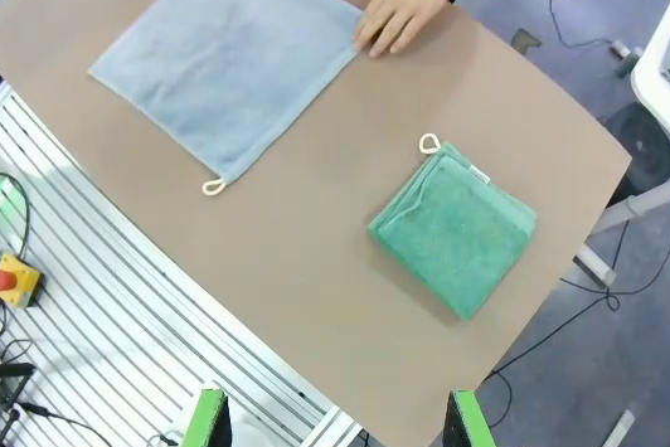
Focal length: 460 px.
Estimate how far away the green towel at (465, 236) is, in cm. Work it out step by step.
Physical span ≈ 17.6 cm
Opposite edges: (406, 184), (505, 272)
Span in the image = √((505 − 406)² + (272 − 184)²) = 132 px
Distance from the camera = focal length × physical span ÷ span in the image = 460 × 17.6 ÷ 132 = 61.3 cm
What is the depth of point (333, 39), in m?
0.64
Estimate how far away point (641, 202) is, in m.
1.02
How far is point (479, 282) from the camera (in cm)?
57.6
